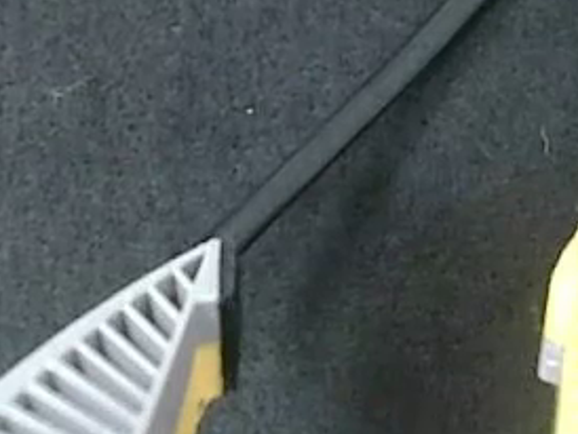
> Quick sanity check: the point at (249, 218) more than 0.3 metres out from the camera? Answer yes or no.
no
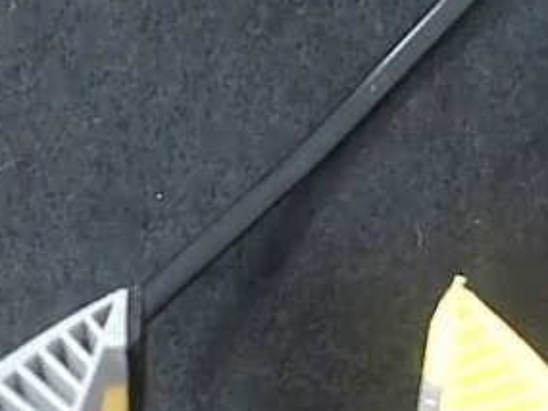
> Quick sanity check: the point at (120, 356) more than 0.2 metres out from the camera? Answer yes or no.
no
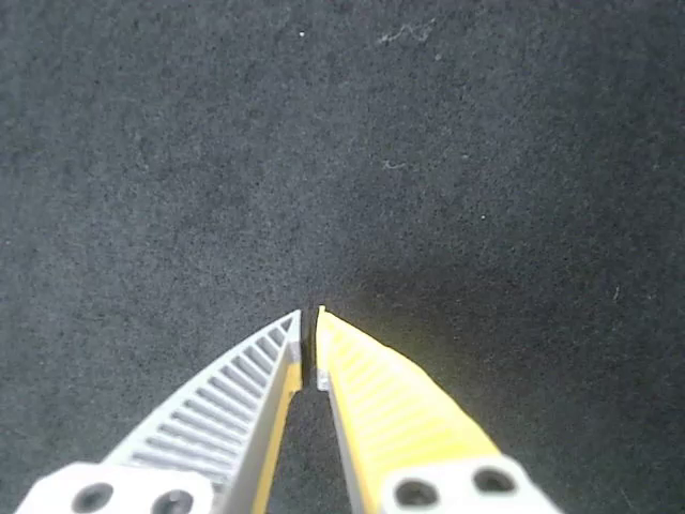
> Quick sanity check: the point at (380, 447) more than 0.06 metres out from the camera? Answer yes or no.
yes
